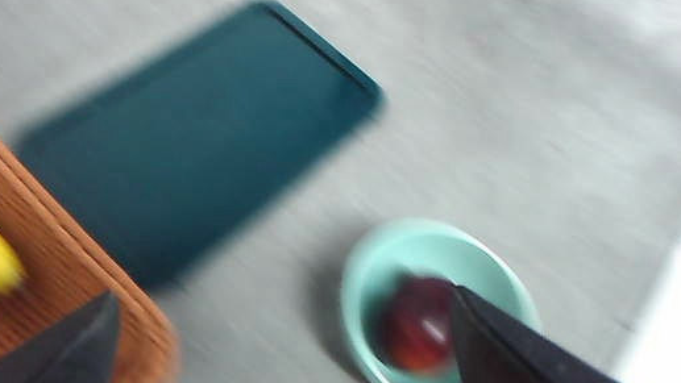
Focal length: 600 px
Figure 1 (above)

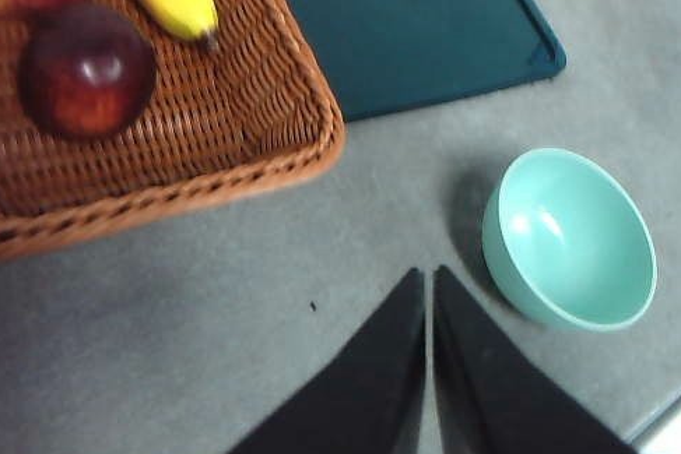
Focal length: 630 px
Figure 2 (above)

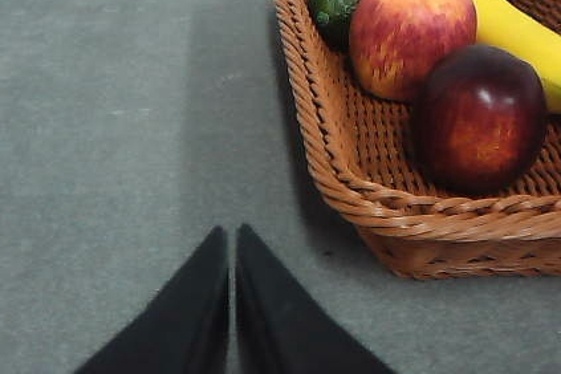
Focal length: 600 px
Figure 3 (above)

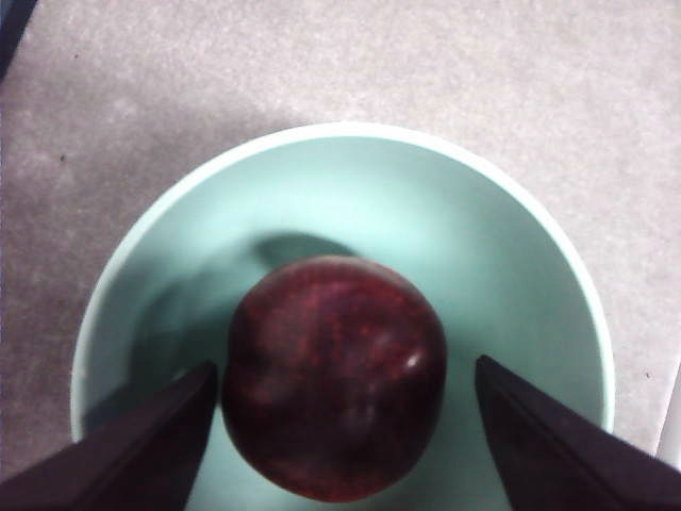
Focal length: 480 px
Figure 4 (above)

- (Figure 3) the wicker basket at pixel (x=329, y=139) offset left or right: Right by 1.5 in.
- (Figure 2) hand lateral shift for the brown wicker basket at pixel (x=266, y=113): Left by 3.8 in.
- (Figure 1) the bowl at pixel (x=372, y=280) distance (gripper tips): 11.5 in.
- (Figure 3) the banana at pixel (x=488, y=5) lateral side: Right.
